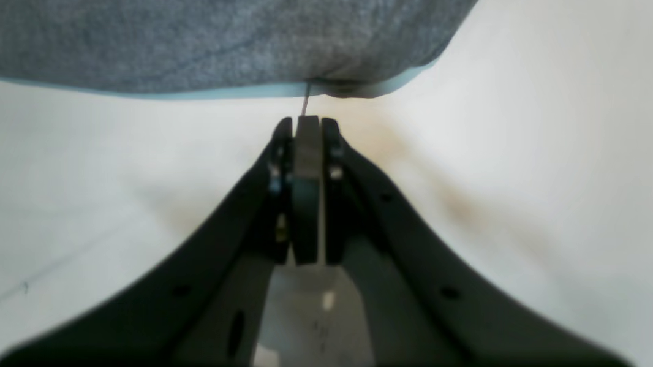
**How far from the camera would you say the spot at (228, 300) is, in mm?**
~63 millimeters

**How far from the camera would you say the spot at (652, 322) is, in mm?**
~171 millimeters

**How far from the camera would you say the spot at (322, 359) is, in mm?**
~185 millimeters

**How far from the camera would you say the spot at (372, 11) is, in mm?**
~138 millimeters

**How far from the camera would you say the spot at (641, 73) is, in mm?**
~160 millimeters

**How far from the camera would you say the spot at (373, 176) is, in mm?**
~93 millimeters

